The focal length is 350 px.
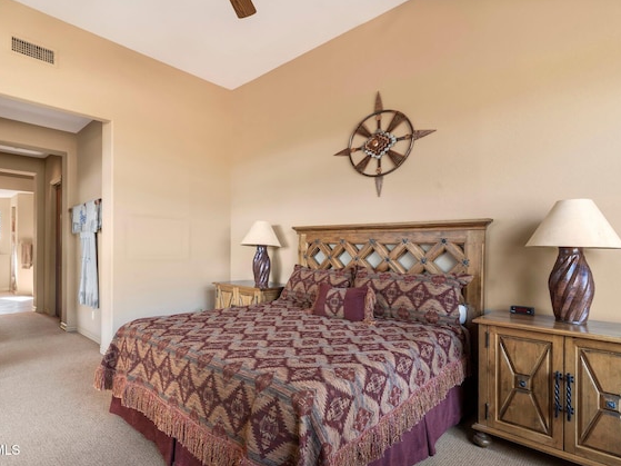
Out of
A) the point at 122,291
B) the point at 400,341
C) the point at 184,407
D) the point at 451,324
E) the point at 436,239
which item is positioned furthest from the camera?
the point at 122,291

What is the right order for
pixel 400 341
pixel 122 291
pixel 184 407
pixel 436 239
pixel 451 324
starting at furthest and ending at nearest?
pixel 122 291, pixel 436 239, pixel 451 324, pixel 400 341, pixel 184 407

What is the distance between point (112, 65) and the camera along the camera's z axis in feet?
12.1

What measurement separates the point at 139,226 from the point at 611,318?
423 centimetres

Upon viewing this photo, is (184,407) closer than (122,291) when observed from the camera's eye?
Yes

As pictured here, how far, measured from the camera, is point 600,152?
91.1 inches

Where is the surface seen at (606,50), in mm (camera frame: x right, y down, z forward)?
(1896, -1173, 2320)

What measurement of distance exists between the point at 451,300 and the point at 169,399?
1915 mm

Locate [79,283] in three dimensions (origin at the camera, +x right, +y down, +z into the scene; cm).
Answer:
(-346, 75, 502)

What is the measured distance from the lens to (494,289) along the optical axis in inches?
105

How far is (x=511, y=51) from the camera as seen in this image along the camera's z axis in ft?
8.69

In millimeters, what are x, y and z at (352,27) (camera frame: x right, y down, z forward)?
(424, -2096, 3560)

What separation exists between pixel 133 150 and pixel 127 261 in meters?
1.27

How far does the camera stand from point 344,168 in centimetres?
361

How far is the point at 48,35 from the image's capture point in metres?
3.22

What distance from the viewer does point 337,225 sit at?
3569 mm

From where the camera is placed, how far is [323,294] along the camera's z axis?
2.84 m

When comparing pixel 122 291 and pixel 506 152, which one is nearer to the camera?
pixel 506 152

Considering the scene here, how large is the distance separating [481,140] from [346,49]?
176cm

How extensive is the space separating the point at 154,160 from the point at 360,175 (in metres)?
2.45

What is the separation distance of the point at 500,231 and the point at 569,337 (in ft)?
3.05

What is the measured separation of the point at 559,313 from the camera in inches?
85.7

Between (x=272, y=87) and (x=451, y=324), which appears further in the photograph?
(x=272, y=87)
